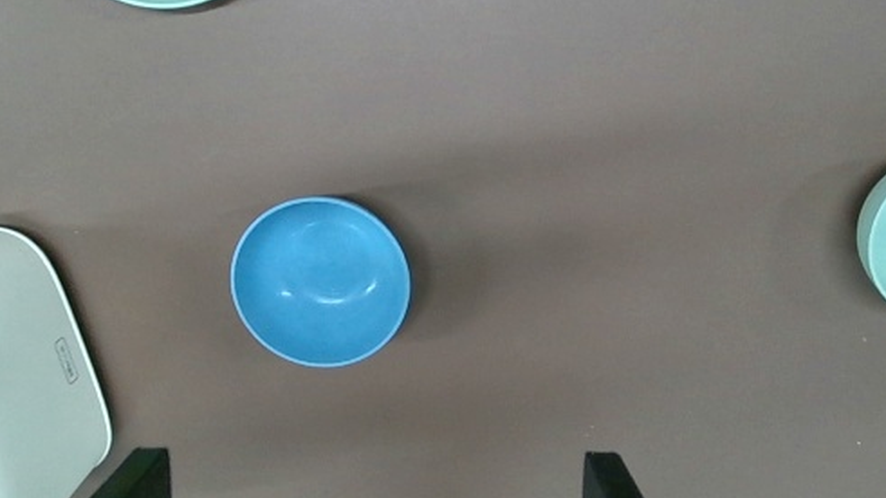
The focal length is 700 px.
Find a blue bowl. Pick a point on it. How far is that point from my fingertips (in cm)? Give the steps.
Where the fingertips would meet: at (380, 466), depth ≈ 16.4 cm
Blue bowl: at (320, 276), depth ≈ 56.9 cm
Ahead = object depth - fingertip depth = 56.9 - 16.4 = 40.5 cm
Right of the fingertips ≈ -7.4 cm
Down from the fingertips ≈ -0.2 cm
Distance = sqrt(ahead^2 + right^2 + down^2) = sqrt(40.5^2 + (-7.4)^2 + (-0.2)^2) = 41.2 cm
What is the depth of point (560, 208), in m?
0.559
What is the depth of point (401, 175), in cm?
55.8
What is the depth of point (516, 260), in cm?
57.2
